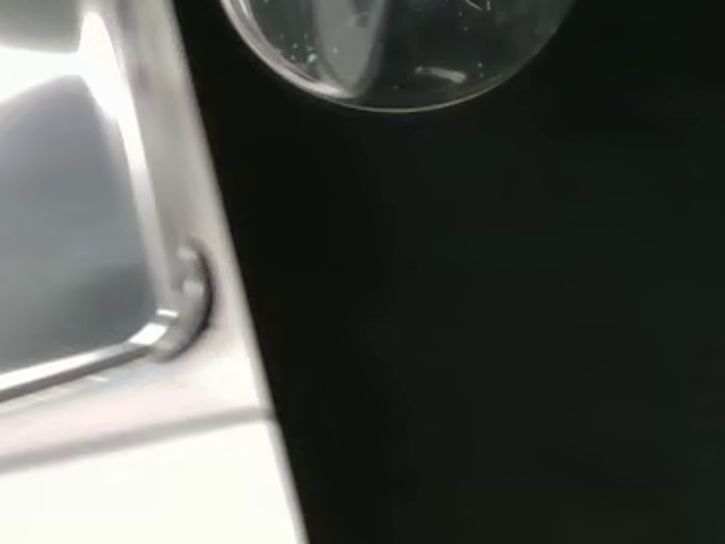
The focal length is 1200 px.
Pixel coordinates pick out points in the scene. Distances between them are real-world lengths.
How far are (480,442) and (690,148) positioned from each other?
3.62 inches

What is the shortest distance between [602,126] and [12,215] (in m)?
0.148

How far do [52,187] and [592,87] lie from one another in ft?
0.470

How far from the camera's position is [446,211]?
279mm

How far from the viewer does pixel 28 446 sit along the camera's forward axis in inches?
7.75

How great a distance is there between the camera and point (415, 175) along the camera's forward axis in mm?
282

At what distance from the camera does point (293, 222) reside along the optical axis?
271 mm

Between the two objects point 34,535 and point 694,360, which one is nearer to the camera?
point 34,535

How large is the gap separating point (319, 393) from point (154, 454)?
0.063m

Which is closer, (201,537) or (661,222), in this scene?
(201,537)

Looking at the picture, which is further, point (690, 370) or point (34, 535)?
point (690, 370)

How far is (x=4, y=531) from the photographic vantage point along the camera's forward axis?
0.629ft

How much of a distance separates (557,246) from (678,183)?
0.035m

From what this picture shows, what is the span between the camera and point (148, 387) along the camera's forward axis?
203 mm

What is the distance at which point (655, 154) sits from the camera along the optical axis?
29.1cm

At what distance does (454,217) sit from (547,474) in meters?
0.063

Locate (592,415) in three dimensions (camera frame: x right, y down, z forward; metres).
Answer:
(0.050, 0.031, 0.263)

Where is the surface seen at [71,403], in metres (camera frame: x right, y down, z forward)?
(-0.049, 0.022, 0.201)

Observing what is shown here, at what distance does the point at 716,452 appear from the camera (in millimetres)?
262

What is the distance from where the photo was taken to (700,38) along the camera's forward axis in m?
0.303

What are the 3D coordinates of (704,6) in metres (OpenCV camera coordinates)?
(0.085, -0.066, 0.306)
